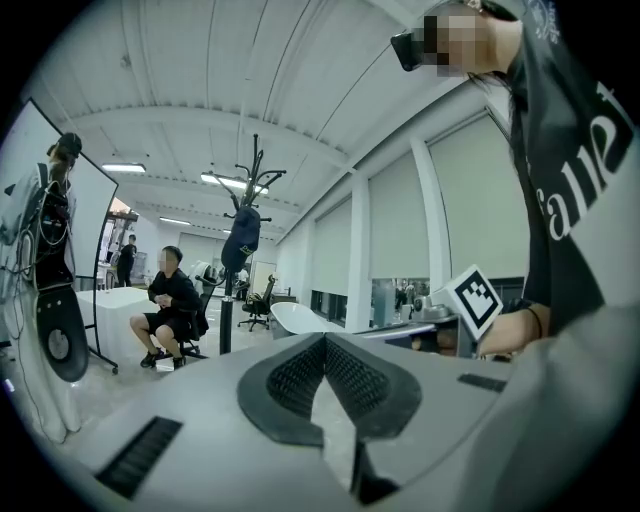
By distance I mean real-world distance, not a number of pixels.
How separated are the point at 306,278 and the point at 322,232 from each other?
43.36 inches

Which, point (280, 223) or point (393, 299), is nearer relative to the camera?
point (393, 299)

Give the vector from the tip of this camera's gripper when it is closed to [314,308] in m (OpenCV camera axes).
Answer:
(-0.200, 1.159, 3.254)

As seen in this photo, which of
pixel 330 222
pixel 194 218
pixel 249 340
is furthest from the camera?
pixel 194 218

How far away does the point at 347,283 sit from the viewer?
225.9cm

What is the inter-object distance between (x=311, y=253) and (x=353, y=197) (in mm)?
1772

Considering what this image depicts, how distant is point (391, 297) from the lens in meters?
1.893

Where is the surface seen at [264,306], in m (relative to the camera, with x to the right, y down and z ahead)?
(-1.234, 1.071, 2.988)

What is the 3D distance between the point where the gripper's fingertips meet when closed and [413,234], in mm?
1530

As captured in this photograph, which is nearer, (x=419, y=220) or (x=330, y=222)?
(x=419, y=220)

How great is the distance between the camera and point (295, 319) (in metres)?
2.203

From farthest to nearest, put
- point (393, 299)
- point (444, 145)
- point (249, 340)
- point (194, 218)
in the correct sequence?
point (194, 218)
point (249, 340)
point (393, 299)
point (444, 145)

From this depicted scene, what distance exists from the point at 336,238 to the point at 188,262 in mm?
4950

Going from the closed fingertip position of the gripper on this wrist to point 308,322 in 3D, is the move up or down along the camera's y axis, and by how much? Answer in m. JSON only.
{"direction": "down", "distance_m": 0.972}

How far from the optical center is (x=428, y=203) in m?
1.077

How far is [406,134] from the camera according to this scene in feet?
4.225

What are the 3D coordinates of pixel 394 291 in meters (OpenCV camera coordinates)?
(0.973, 0.483, 1.911)

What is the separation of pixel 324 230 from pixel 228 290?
277.5 centimetres

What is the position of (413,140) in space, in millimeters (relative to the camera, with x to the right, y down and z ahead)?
(957, -1224, 1220)

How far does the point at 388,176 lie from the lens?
1.713 m

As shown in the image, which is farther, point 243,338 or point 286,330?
point 243,338

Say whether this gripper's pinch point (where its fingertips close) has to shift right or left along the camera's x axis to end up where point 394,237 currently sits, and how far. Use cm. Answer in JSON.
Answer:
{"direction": "right", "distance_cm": 77.0}

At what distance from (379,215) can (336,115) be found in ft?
4.425

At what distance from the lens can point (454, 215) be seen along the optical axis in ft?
3.358

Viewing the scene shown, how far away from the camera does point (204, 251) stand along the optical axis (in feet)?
14.255

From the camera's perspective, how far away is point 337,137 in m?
1.744

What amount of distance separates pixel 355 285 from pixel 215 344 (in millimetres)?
2238
